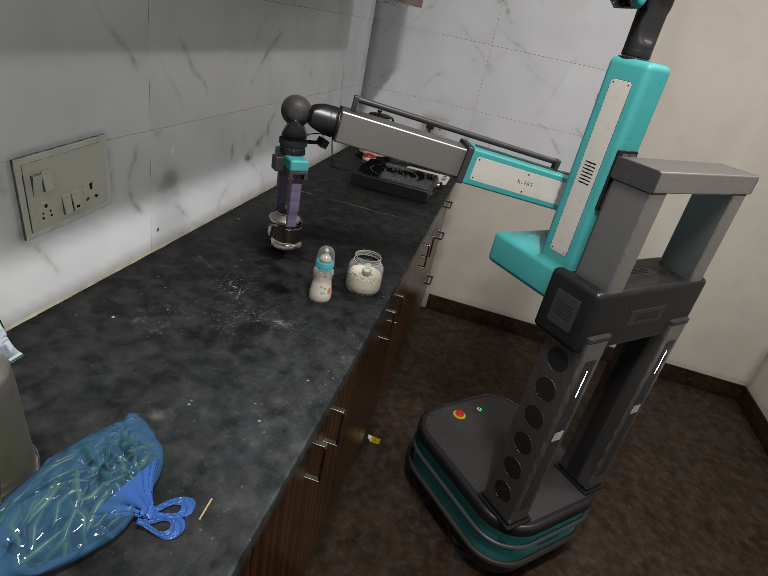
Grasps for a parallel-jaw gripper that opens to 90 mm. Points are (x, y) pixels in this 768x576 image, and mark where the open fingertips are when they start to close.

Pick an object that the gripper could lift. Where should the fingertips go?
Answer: [[310, 268], [336, 273]]

